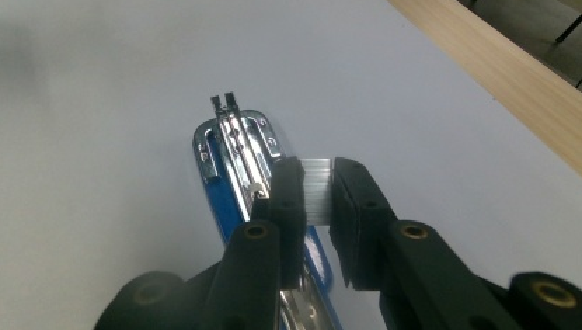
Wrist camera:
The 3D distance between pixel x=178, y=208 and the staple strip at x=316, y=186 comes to 129 mm.
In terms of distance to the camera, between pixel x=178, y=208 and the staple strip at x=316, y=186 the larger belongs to pixel x=178, y=208.
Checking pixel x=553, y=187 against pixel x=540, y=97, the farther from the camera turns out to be pixel x=540, y=97.
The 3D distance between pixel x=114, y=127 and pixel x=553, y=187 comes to 313 mm.
